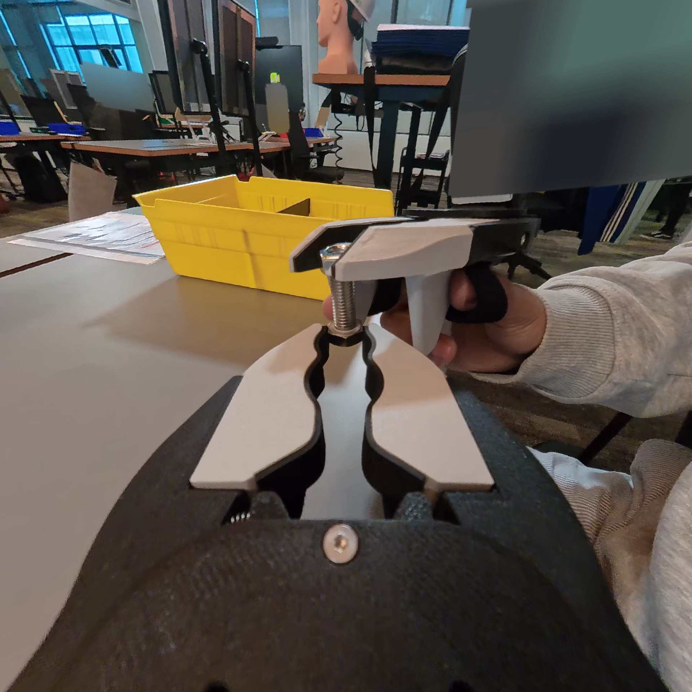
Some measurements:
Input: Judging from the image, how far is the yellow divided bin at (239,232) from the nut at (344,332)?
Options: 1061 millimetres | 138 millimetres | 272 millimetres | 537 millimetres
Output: 272 millimetres
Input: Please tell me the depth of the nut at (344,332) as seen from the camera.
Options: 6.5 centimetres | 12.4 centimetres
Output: 12.4 centimetres
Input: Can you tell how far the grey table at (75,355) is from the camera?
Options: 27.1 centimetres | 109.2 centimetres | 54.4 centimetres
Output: 27.1 centimetres
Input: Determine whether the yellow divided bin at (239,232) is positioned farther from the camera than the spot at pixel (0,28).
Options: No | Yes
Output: No
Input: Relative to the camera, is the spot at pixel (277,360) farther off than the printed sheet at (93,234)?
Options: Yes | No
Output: No
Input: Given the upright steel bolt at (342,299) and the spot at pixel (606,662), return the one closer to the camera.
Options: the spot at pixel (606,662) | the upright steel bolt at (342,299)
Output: the spot at pixel (606,662)
